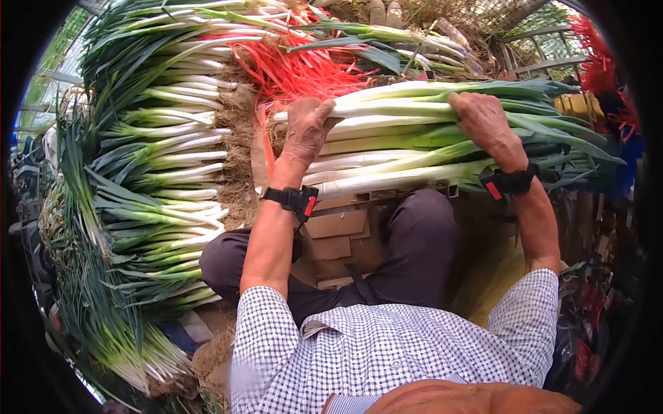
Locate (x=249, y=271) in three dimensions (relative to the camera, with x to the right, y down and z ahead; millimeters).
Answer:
(-128, 107, 316)

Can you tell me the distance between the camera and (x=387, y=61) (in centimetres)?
66.3

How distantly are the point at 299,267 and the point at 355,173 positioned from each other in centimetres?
54.4

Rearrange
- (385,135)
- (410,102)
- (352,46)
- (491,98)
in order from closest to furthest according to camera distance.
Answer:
(491,98), (410,102), (385,135), (352,46)

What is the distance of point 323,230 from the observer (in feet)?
2.671

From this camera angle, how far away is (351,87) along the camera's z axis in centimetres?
73.2

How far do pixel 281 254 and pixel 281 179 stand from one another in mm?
129

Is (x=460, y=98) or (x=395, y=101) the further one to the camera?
(x=395, y=101)

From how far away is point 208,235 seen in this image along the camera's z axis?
0.722 meters

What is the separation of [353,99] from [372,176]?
0.528ft

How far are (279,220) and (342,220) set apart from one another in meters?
0.485

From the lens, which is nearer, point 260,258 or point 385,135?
point 260,258

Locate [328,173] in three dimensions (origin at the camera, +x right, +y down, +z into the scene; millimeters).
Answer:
(0, -68, 450)

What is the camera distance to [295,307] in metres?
0.464

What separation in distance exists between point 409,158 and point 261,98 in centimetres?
66.1

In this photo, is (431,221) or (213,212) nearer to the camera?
(431,221)

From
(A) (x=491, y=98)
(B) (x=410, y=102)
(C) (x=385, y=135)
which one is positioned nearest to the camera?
(A) (x=491, y=98)

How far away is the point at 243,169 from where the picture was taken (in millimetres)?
747

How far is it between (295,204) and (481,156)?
1.343ft

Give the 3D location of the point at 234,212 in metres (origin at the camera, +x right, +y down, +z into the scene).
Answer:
(-0.351, 0.023, 0.736)

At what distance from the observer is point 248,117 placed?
715 millimetres

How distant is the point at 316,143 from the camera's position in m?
0.371

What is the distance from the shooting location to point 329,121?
0.380 m
